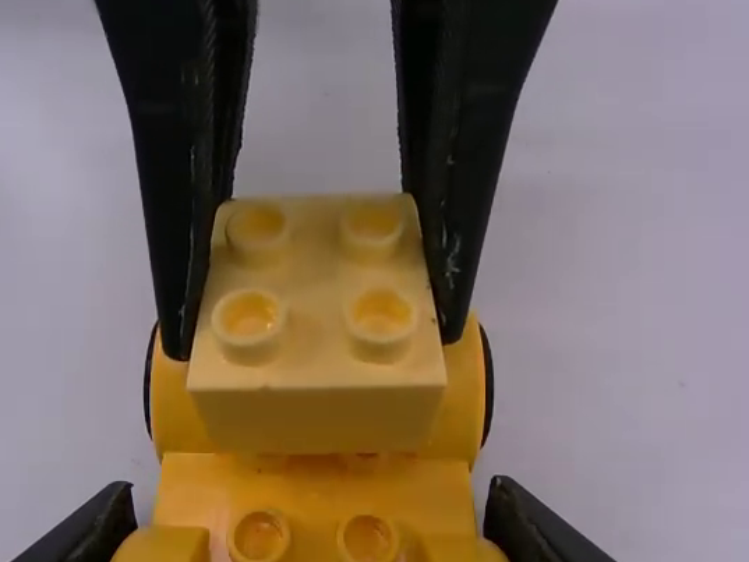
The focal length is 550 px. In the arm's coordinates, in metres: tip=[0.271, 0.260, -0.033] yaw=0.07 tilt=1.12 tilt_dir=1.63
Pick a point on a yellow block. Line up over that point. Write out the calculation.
Yellow block: pixel (317, 360)
Where the gripper would land: (312, 512)
Error right in the picture: about 0.000 m
Error up in the picture: about 0.007 m
Picture right, in the arm's axes = (cos(yaw), sin(yaw)) = (cos(0.07), sin(0.07)) = (0.998, 0.070)
Picture up, in the arm's axes = (-sin(yaw), cos(yaw)) = (-0.070, 0.998)
Move = error right * picture right + error up * picture up = 0.000 * (0.998, 0.070) + 0.007 * (-0.070, 0.998) = (0.000, 0.007) m
New position = tip + move = (0.271, 0.260) + (0.000, 0.007) = (0.271, 0.267) m
Distance to move = sqrt(0.000^2 + 0.007^2) = 0.007 m
Already lined up (within 0.02 m)? 0.007 < 0.02, so yes
